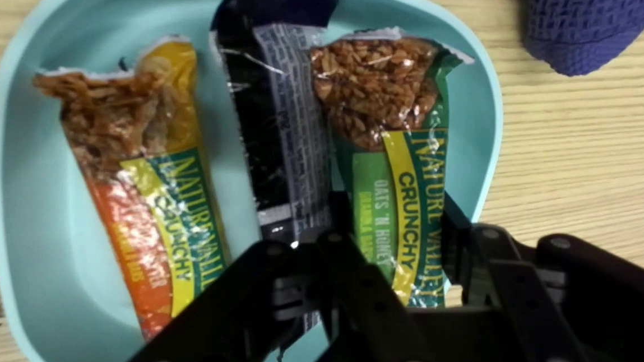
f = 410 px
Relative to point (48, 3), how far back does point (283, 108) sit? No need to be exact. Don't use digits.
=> thirty-three millimetres
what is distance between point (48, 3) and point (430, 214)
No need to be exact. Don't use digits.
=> one hundred thirty-one millimetres
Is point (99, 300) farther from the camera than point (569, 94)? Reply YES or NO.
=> NO
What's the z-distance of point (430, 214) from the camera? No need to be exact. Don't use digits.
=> one hundred forty-five millimetres
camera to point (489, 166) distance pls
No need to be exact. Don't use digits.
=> one hundred seventy-nine millimetres
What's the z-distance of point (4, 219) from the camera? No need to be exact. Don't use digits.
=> one hundred twenty-six millimetres
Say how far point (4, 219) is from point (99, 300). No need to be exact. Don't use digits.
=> sixty-six millimetres
